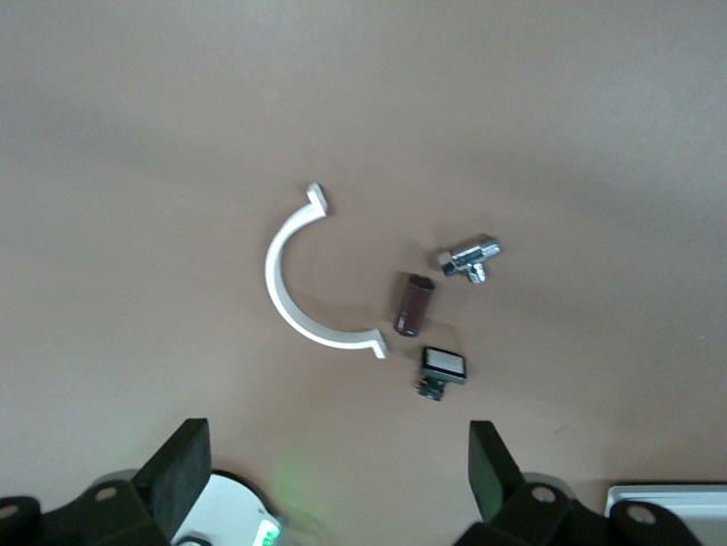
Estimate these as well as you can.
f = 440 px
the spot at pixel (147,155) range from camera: 437mm
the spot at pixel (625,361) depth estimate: 486mm
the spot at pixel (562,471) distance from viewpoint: 564mm
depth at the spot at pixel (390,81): 388mm
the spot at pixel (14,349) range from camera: 562mm
